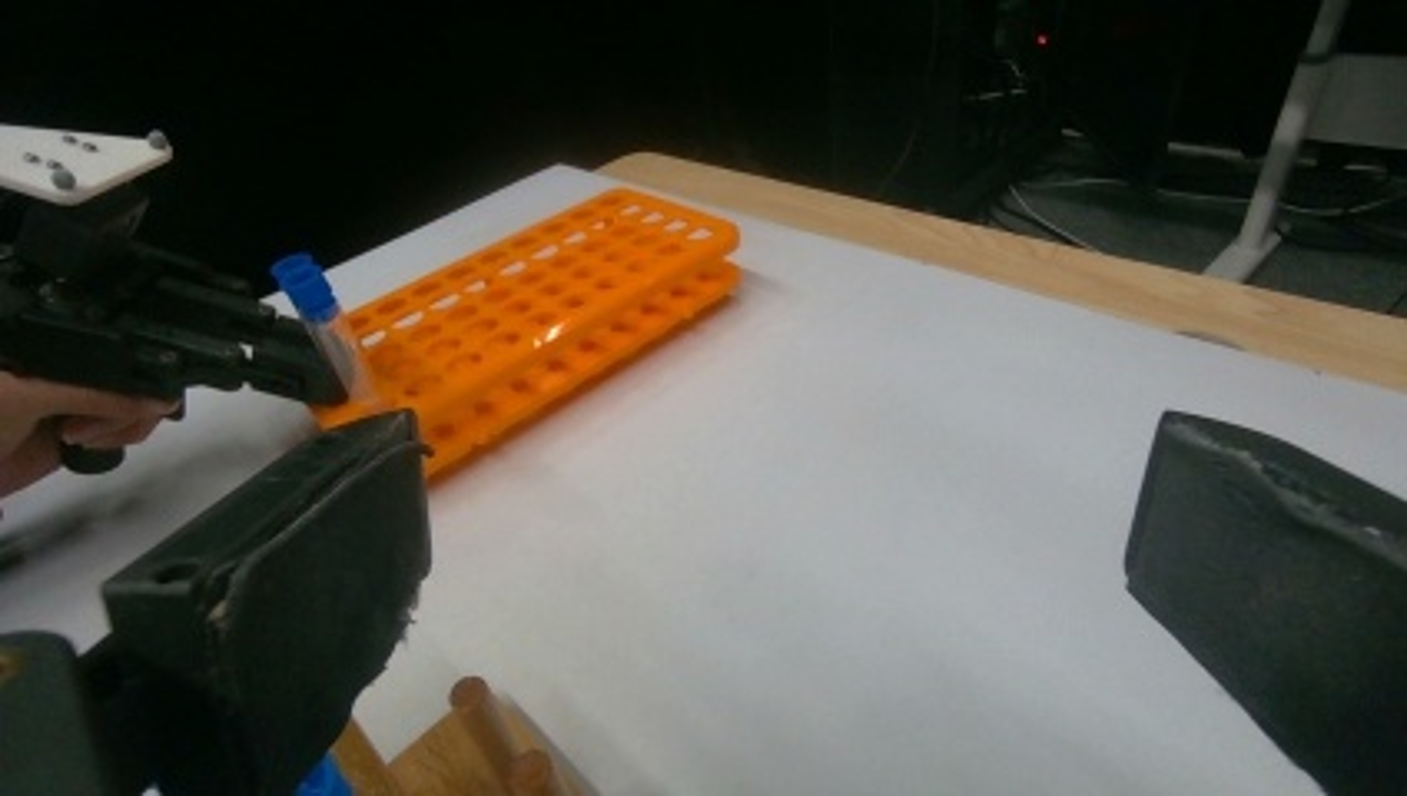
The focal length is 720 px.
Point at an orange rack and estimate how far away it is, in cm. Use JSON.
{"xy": [539, 310], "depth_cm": 37.9}
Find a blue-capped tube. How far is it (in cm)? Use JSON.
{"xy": [300, 276], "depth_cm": 28.3}
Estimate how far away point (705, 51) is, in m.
1.62
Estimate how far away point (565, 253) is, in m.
0.42
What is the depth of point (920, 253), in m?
0.50
